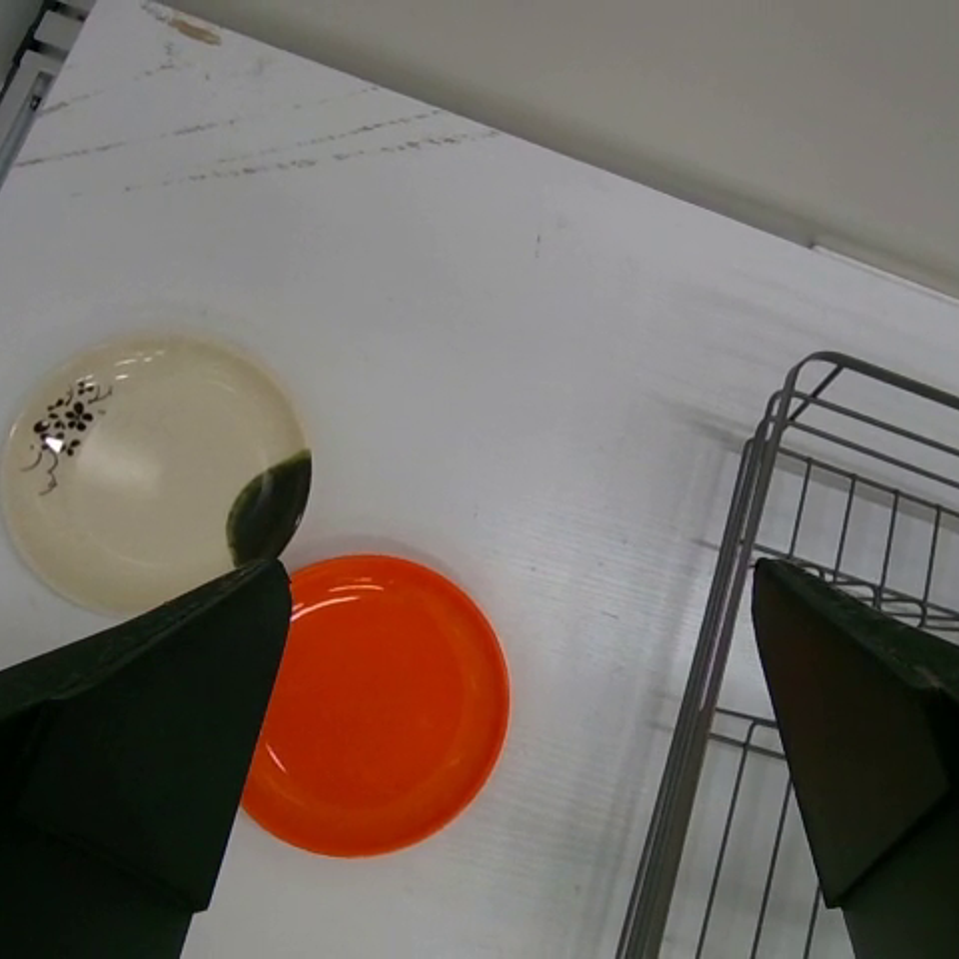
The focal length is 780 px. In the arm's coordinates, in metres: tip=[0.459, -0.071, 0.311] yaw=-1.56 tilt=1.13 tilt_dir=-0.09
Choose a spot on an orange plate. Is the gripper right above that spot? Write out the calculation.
Orange plate: at (386, 720)
Where the gripper would land: (425, 641)
Offset right in the picture ≈ -0.019 m
Offset up in the picture ≈ -0.041 m
Picture right, in the arm's axes = (cos(yaw), sin(yaw)) = (cos(-1.56), sin(-1.56)) = (0.011, -1.000)
Picture up, in the arm's axes = (-sin(yaw), cos(yaw)) = (1.000, 0.011)
Move = offset right * picture right + offset up * picture up = -0.019 * (0.011, -1.000) + (-0.041) * (1.000, 0.011) = (-0.041, 0.019) m
New position = tip + move = (0.459, -0.071) + (-0.041, 0.019) = (0.418, -0.052) m
Length of the move = sqrt((-0.041)^2 + 0.019^2) = 0.045 m
Lined up (within 0.02 m)? 0.045 >= 0.02, so no
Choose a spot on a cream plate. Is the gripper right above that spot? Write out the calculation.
Cream plate: at (154, 470)
Where the gripper would land: (425, 641)
Offset right in the picture ≈ -0.146 m
Offset up in the picture ≈ 0.089 m
Picture right, in the arm's axes = (cos(yaw), sin(yaw)) = (cos(-1.56), sin(-1.56)) = (0.011, -1.000)
Picture up, in the arm's axes = (-sin(yaw), cos(yaw)) = (1.000, 0.011)
Move = offset right * picture right + offset up * picture up = -0.146 * (0.011, -1.000) + 0.089 * (1.000, 0.011) = (0.087, 0.147) m
New position = tip + move = (0.459, -0.071) + (0.087, 0.147) = (0.546, 0.076) m
Length of the move = sqrt(0.087^2 + 0.147^2) = 0.171 m
Lined up (within 0.02 m)? 0.171 >= 0.02, so no
